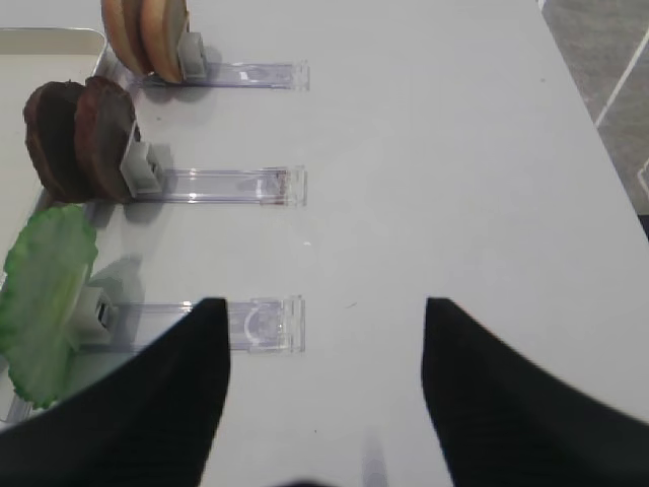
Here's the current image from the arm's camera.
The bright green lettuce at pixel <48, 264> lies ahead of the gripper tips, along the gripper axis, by 5.6 in.
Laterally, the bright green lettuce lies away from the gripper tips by 5.9 in to the left.
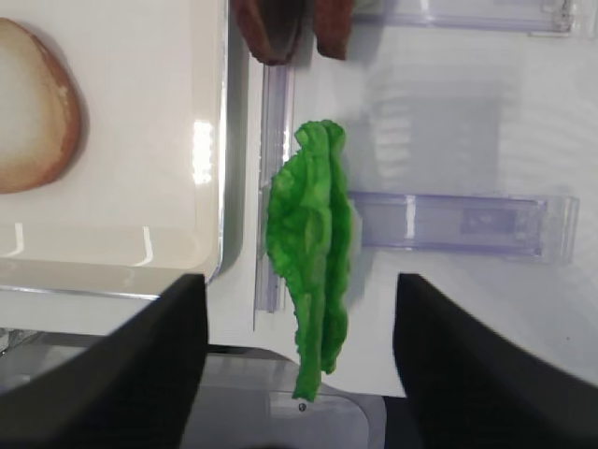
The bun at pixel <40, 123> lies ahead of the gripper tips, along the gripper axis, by 5.8 in.
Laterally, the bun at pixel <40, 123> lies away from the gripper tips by 5.6 in to the left.
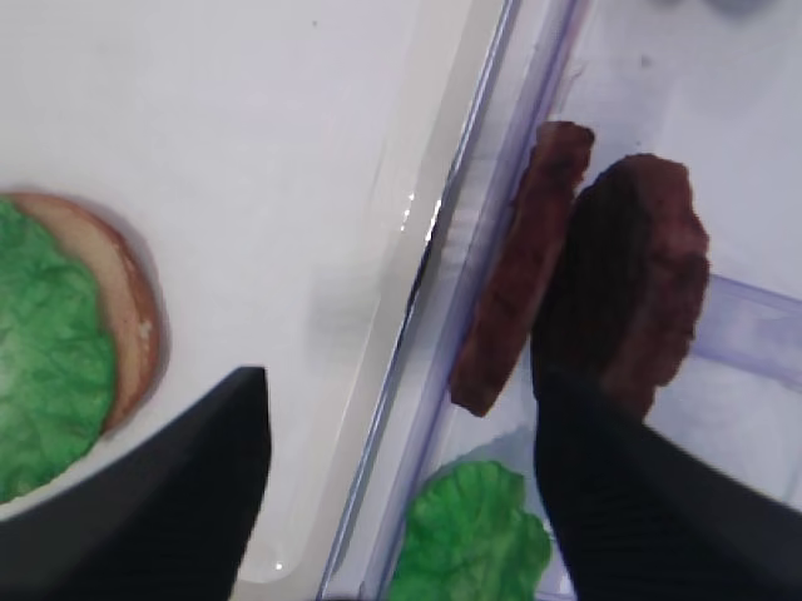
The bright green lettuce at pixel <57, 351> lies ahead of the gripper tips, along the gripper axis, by 3.7 in.
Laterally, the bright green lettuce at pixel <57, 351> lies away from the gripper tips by 4.9 in to the left.
